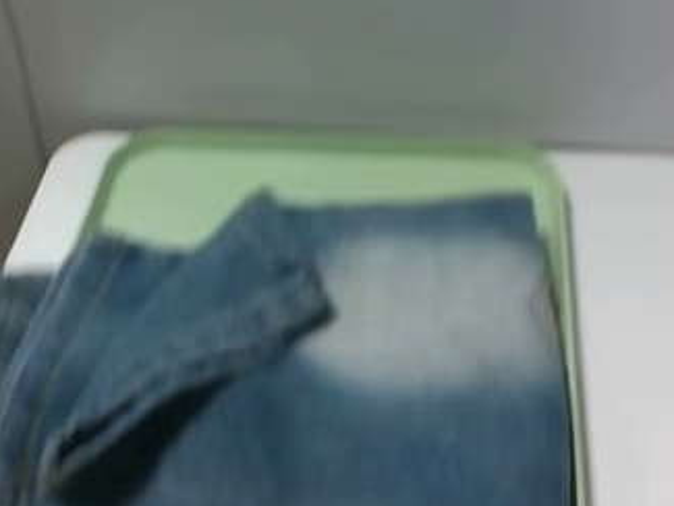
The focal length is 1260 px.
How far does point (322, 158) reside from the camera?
739mm

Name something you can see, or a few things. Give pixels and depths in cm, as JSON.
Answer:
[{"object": "shorts", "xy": [303, 432], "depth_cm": 55.5}, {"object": "tray", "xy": [220, 173], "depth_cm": 73.2}]

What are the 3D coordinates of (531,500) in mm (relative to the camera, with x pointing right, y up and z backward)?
(78, -99, -522)

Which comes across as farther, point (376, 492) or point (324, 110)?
point (324, 110)

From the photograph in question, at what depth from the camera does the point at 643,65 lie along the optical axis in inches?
27.00

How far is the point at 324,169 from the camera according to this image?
28.76 inches

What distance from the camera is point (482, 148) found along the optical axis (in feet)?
2.393

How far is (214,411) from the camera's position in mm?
547

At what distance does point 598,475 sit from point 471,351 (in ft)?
0.272

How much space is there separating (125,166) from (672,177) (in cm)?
31.1

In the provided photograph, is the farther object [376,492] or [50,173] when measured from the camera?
[50,173]

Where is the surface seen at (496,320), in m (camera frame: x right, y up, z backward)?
(0.077, -0.032, -0.618)

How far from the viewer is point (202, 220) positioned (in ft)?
2.289

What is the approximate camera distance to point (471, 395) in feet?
1.903

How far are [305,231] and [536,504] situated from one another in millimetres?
208

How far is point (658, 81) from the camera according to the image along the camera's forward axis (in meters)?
0.693

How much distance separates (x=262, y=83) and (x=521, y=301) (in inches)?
8.39
